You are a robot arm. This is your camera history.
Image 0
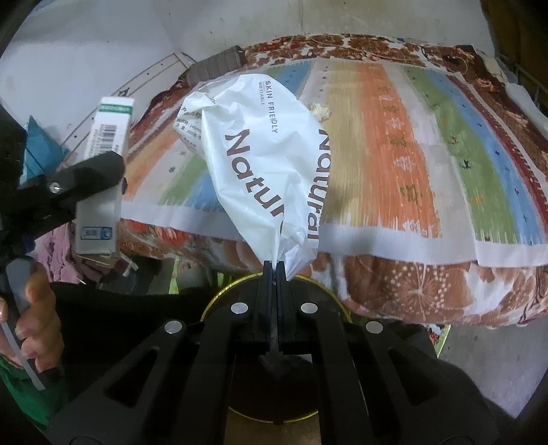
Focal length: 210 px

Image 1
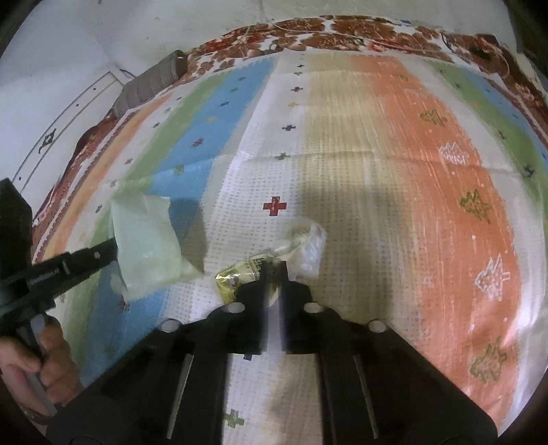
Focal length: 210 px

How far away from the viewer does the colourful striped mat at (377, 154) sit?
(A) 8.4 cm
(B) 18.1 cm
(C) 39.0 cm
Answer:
(B) 18.1 cm
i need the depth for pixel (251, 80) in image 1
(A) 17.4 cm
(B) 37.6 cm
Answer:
(B) 37.6 cm
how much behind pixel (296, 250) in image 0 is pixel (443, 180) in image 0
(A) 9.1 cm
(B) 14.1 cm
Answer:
(B) 14.1 cm
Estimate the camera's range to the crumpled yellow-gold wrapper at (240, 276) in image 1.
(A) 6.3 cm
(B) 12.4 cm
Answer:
(B) 12.4 cm
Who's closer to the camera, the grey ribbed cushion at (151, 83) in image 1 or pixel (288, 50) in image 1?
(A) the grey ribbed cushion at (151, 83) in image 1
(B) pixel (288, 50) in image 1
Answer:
(B) pixel (288, 50) in image 1
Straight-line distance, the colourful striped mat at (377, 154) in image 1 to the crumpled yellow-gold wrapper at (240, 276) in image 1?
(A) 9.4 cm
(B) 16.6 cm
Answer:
(B) 16.6 cm
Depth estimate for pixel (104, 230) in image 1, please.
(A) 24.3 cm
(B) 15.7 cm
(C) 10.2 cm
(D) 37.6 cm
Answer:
(A) 24.3 cm
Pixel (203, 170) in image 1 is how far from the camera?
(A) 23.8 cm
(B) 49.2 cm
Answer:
(A) 23.8 cm
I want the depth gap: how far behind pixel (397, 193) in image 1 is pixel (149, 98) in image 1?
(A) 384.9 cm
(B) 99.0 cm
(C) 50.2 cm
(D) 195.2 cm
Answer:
(C) 50.2 cm
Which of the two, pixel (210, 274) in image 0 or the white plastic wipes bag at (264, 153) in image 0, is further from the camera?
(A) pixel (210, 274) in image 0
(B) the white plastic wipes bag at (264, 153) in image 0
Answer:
(A) pixel (210, 274) in image 0
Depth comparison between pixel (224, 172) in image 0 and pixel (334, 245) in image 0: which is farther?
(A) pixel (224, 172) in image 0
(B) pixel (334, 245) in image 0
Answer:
(B) pixel (334, 245) in image 0
